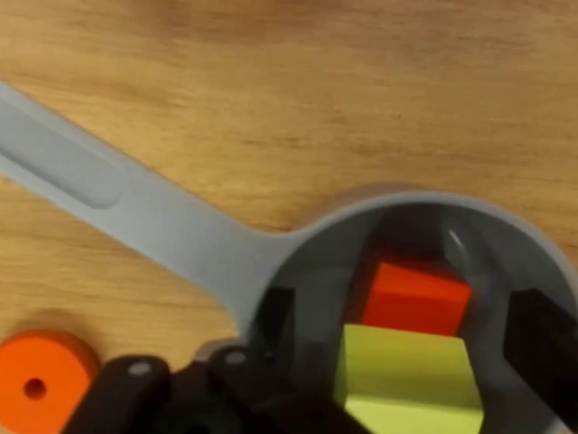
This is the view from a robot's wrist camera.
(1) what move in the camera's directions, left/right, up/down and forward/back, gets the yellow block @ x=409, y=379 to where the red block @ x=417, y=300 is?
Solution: 6 mm right, 20 mm up, 17 mm forward.
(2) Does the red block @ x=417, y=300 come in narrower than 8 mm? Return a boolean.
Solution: False
